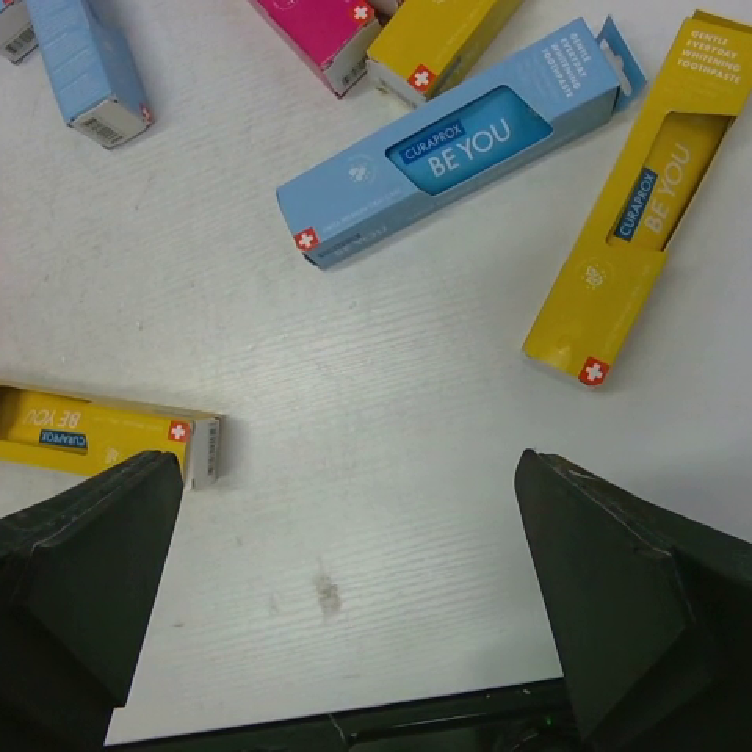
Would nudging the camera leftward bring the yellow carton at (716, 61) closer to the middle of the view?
no
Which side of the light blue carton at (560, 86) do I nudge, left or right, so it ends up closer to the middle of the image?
right
